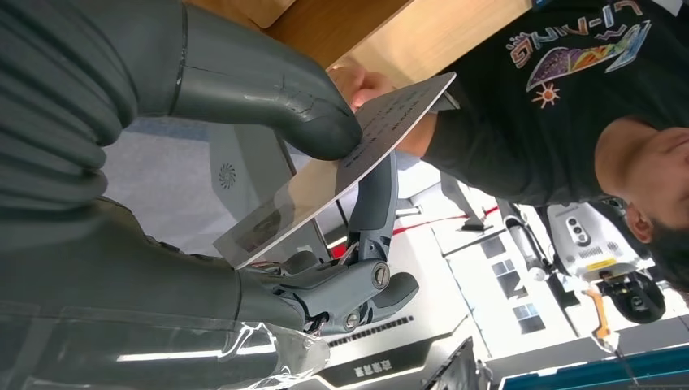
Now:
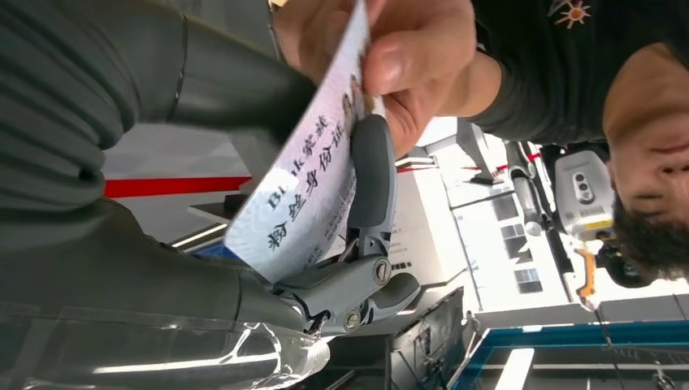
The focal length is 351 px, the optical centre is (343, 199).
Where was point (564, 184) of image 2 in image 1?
[559, 230]
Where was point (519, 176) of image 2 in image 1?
[514, 225]
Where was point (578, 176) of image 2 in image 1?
[571, 220]
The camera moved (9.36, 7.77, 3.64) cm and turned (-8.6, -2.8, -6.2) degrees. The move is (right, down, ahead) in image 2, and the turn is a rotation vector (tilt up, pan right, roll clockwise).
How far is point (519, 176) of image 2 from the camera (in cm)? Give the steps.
Same point in image 1: (514, 225)
Lens distortion: small
Without the rotation = (514, 225) rotated by (8.6, 2.8, 6.2) degrees = (534, 192)
Parallax in y = 192 - 176 = 16 px
Pixels from centre = 192 - 199 = -7 px
Depth = (focal length · move down - pixels from centre · move ahead) / parallax = (351 · 7.77 - (-7) · 3.64) / 16 = (2727.27 - (-25.48)) / 16 = 2752.75 / 16 = 172.0 cm
